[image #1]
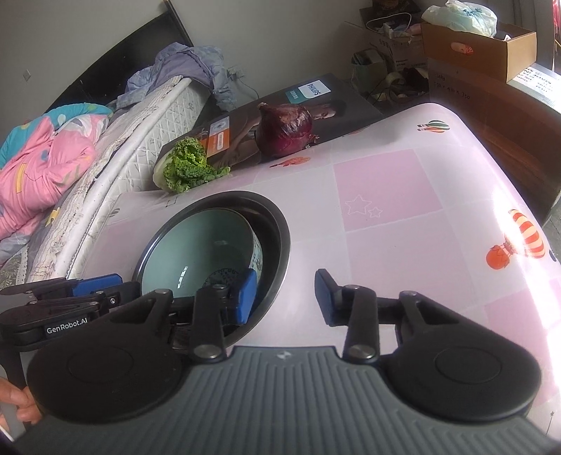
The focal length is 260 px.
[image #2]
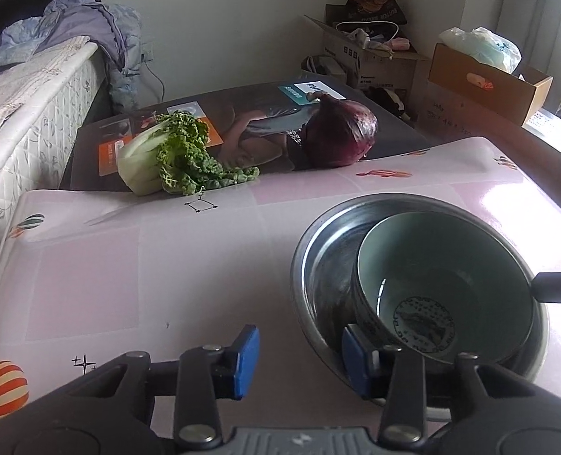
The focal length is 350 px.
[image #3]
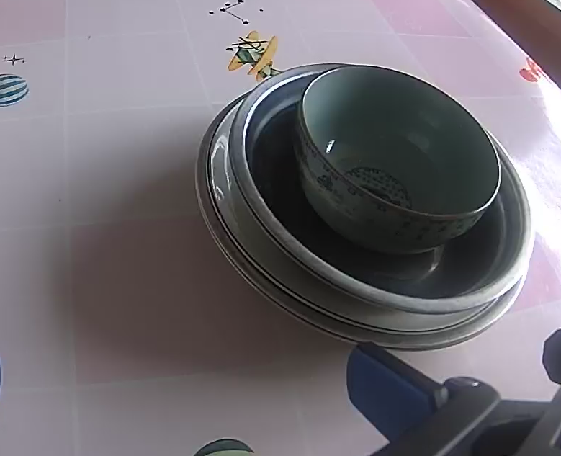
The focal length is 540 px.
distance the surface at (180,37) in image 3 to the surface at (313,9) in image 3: 14.6 cm
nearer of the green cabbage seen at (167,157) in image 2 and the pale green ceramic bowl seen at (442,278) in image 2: the pale green ceramic bowl
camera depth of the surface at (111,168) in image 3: 31.8 cm
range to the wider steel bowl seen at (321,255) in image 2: 20.8 cm
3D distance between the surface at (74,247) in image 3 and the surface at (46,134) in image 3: 9.9 cm
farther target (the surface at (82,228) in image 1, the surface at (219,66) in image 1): the surface at (219,66) in image 1
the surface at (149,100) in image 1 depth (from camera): 90.8 cm
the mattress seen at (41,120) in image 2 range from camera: 58.9 cm
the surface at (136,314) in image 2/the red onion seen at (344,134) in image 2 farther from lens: the red onion seen at (344,134) in image 2
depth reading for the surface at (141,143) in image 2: 36.8 cm
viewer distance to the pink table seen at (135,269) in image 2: 25.3 cm
